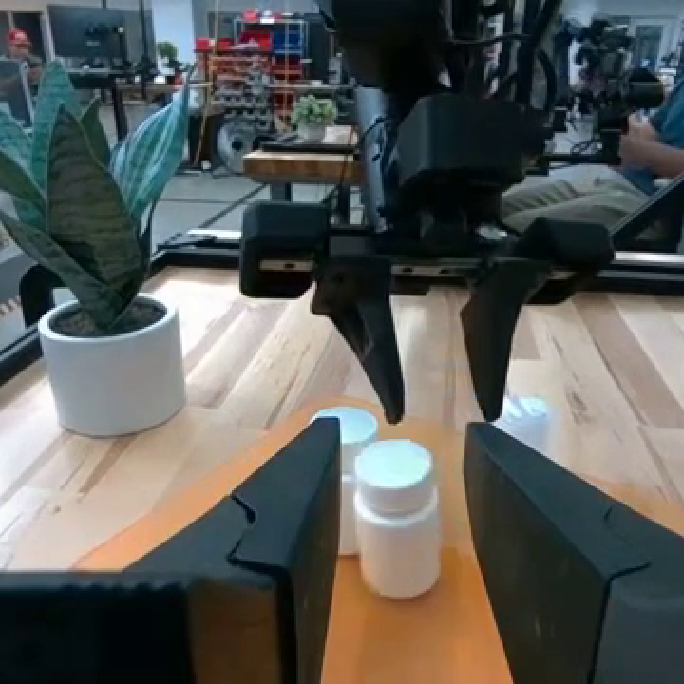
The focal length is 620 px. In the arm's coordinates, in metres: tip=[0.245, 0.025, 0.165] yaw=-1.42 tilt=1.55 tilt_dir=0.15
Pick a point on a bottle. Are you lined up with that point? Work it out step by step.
Bottle: pixel (394, 468)
Where the gripper would land if it went straight down: below the picture
Offset right in the picture ~ 0.007 m
Offset up in the picture ~ 0.150 m
Picture right, in the arm's axes = (cos(yaw), sin(yaw)) = (cos(-1.42), sin(-1.42)) = (0.150, -0.989)
Picture up, in the arm's axes = (-sin(yaw), cos(yaw)) = (0.989, 0.150)
Move = offset right * picture right + offset up * picture up = 0.007 * (0.150, -0.989) + 0.150 * (0.989, 0.150) = (0.149, 0.016) m
Target = tip + move = (0.245, 0.025) + (0.149, 0.016) = (0.394, 0.041) m
Length of the move = sqrt(0.149**2 + 0.016**2) = 0.150 m
Lined up (within 0.02 m)? 0.150 >= 0.02, so no
